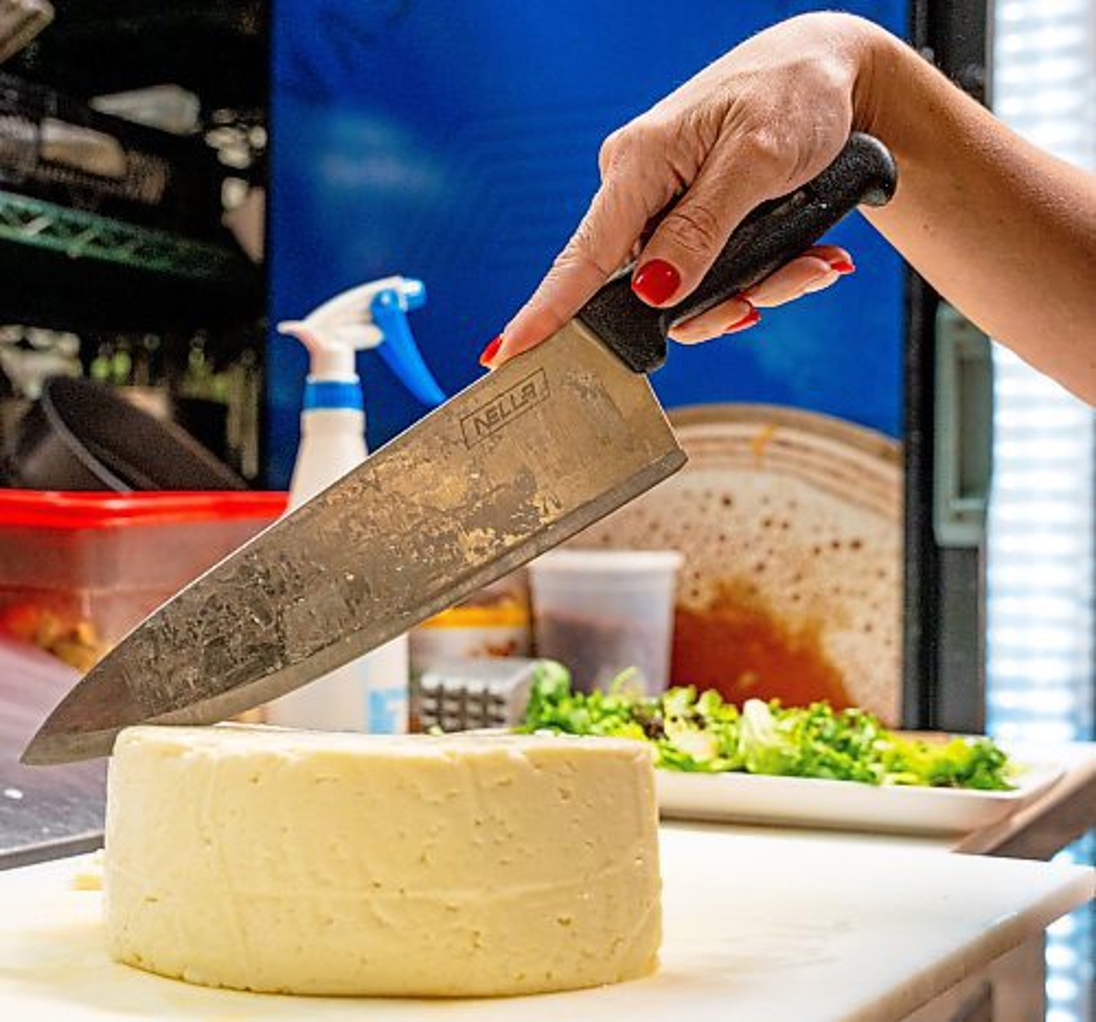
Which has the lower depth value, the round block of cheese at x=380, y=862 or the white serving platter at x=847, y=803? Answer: The round block of cheese.
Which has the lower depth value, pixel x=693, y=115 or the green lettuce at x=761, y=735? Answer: Pixel x=693, y=115.
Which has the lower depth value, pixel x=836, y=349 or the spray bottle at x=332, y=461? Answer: The spray bottle at x=332, y=461.
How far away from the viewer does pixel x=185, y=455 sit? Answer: Approximately 155.3 cm.
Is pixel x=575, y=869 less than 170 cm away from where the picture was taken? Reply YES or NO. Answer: YES.
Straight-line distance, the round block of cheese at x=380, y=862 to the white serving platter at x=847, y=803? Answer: Approximately 37.3 cm.
